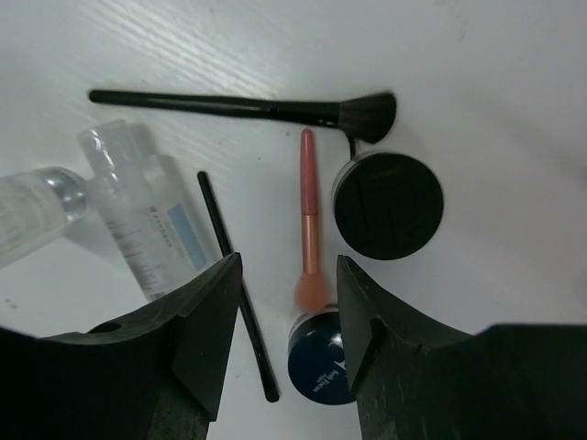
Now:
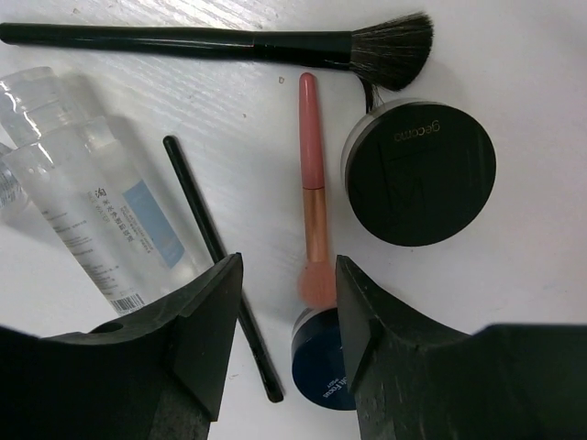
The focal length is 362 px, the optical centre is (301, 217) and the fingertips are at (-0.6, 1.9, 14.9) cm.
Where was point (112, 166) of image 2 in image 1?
[160, 191]
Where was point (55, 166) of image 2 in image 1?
[120, 189]
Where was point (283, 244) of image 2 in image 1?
[284, 258]
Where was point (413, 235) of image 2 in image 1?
[384, 251]
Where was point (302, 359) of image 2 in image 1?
[296, 360]
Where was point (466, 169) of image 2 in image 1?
[422, 201]
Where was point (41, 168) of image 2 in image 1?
[111, 190]
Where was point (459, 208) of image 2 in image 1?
[418, 231]
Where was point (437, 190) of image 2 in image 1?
[401, 216]
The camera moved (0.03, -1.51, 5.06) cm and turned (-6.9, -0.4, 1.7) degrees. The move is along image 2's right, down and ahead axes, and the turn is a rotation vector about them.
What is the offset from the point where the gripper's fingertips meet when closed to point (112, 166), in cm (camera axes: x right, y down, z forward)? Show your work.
In image 1: (160, 191)
Lens distortion: small
Corrected for the turn = (160, 191) rotated by (6.9, 0.4, -1.7) degrees = (159, 151)
Disparity in x = 159 − 112 = 47 px
Pixels from centre = 159 − 301 = -142 px
Depth = (focal length × move right − pixels from centre × move ahead) / disparity = (362 × 0.03 − (-142) × 5.06) / 47 = (10.86 − (-718.52)) / 47 = 729.38 / 47 = 15.5 cm
Right of the camera = (x − centre x) × depth / focal length = (112 − 301) × 15.5 / 362 = -8.1 cm
Down from the camera = (y − centre y) × depth / focal length = (166 − 217) × 15.5 / 362 = -2.2 cm
From the fingertips = (right, down, depth) − fingertips = (-8.1, -2.2, 15.5) − (-0.6, 1.9, 14.9) = (-7.5, -4.1, 0.6) cm
Between the fingers? no
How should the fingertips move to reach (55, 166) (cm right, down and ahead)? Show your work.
In image 1: (120, 189)
Lens distortion: small
Corrected for the turn = (120, 189) rotated by (6.9, 0.4, -1.7) degrees = (119, 150)
Disparity in x = 119 − 55 = 64 px
Pixels from centre = 119 − 301 = -182 px
Depth = (focal length × move right − pixels from centre × move ahead) / disparity = (362 × 0.03 − (-182) × 5.06) / 64 = (10.86 − (-920.92)) / 64 = 931.78 / 64 = 14.6 cm
Right of the camera ≈ -10.1 cm
Down from the camera ≈ -2.1 cm
From the fingertips = (right, down, depth) − fingertips = (-10.1, -2.1, 14.6) − (-0.6, 1.9, 14.9) = (-9.5, -4.0, -0.3) cm
Between the fingers? no
